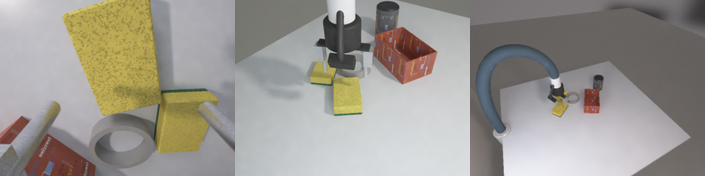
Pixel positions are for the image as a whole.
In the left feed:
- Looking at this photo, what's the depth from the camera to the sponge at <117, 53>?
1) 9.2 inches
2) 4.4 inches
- 2
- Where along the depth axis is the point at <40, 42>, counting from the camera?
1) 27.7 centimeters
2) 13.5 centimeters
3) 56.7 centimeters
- 2
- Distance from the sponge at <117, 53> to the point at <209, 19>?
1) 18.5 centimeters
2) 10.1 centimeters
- 2
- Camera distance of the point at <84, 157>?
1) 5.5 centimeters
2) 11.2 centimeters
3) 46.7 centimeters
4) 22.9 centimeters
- 4
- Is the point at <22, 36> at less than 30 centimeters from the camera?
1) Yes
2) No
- 1
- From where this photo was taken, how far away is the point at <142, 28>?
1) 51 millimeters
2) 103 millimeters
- 2
